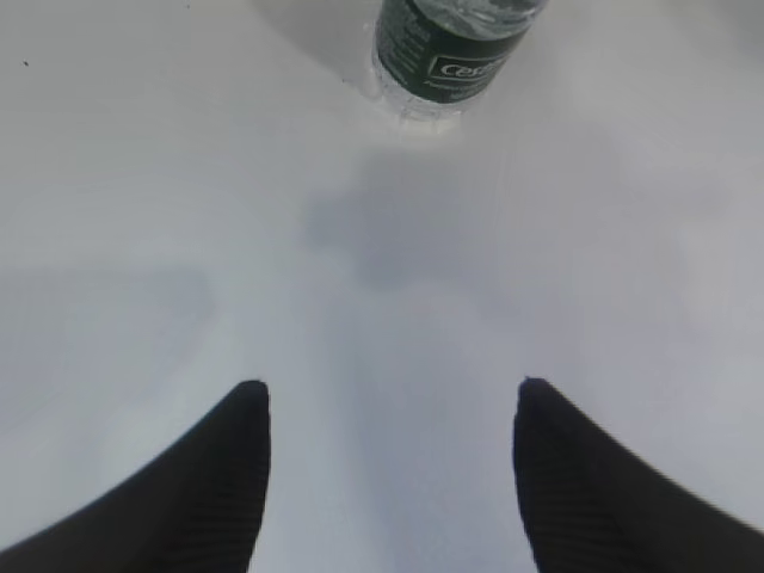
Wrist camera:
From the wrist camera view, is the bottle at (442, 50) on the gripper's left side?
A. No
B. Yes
A.
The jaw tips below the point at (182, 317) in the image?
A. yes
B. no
A.
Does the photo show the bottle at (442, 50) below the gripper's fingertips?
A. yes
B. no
B.
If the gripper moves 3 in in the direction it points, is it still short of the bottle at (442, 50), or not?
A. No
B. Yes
B.
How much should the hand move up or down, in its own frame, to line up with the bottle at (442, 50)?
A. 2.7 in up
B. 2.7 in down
A.
